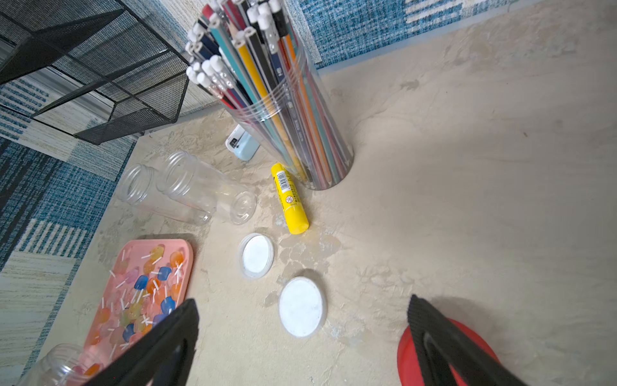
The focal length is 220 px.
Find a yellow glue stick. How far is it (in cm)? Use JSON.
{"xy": [294, 213], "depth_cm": 26.7}
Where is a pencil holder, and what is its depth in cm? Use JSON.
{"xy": [288, 121], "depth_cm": 18.9}
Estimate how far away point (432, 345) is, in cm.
8.2
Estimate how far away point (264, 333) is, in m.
0.252
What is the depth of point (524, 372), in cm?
15.4
